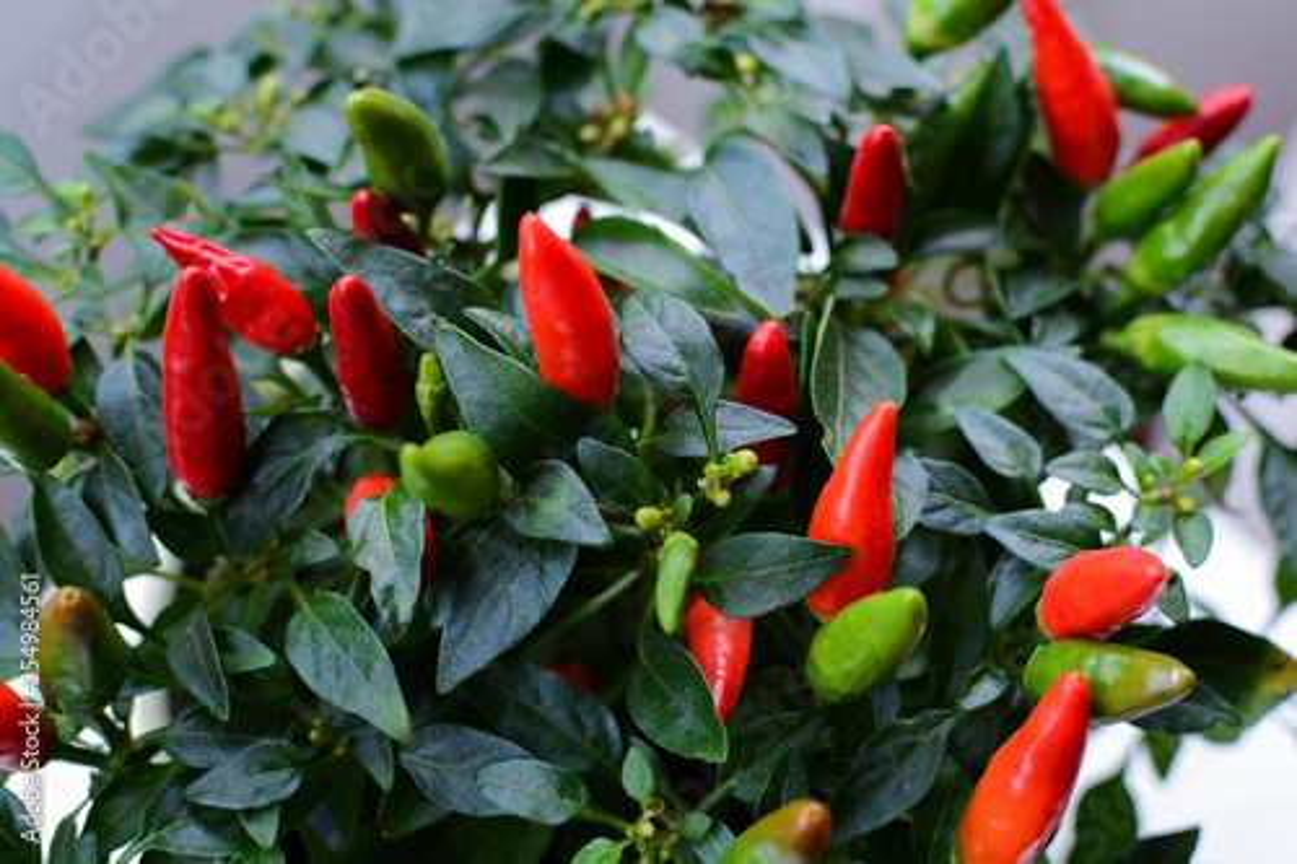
- Estimate how far from the lens the green leaf near x=405, y=284 is. [mm] Digits only.
= 300
- Measured side to side, is the dark green leaf near x=346, y=662 larger than 30 millimeters? (Y/N)
= N
- What's the minimum gripper opening that fits around the ripe red pepper near x=201, y=390 in mm? Digits only.
= 13
